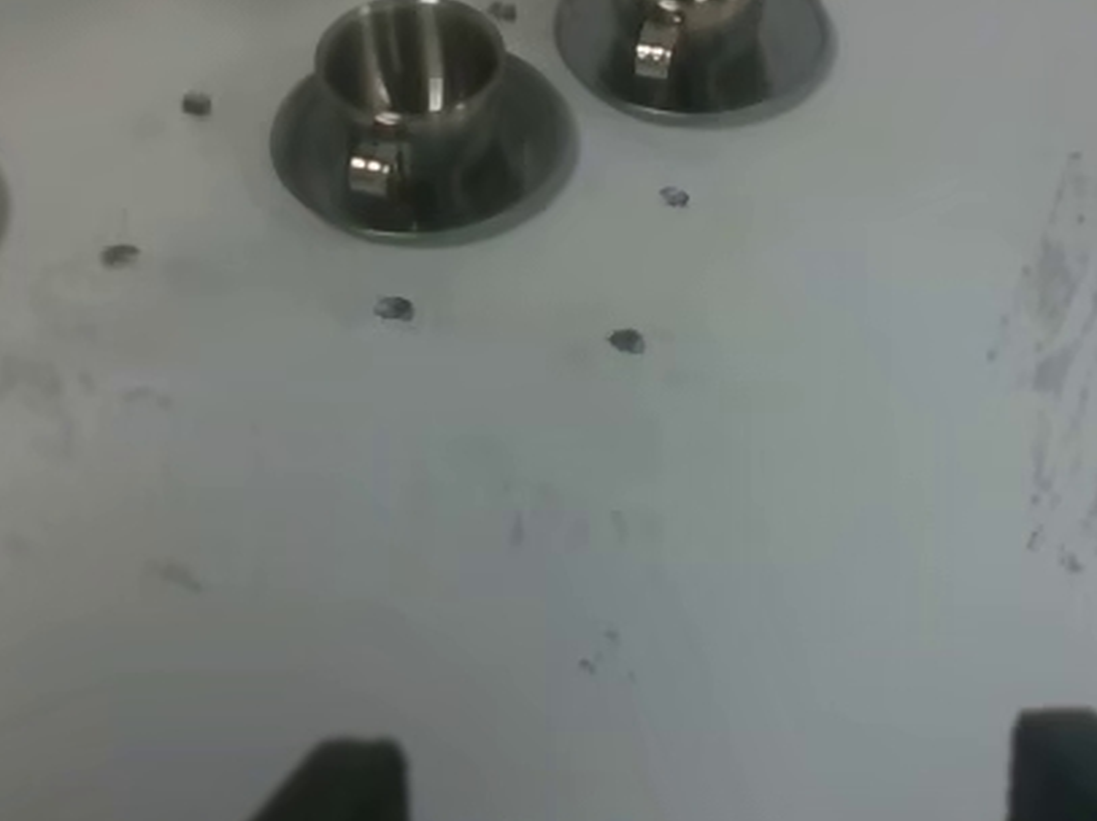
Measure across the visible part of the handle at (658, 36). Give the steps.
Real size ≈ 2.2 cm
Endpoints: (648, 76), (666, 11)
Apparent size = √((666 − 648)² + (76 − 11)²) = 67 px
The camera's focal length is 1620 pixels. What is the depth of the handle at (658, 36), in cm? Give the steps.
Depth = focal length × real size / apparent size = 1620 × 2.2 / 67 = 53.2 cm
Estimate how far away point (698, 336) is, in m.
0.476
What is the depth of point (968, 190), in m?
0.517
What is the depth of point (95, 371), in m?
0.465
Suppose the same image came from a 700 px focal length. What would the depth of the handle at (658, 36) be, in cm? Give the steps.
Depth = focal length × real size / apparent size = 700 × 2.2 / 67 = 23.0 cm
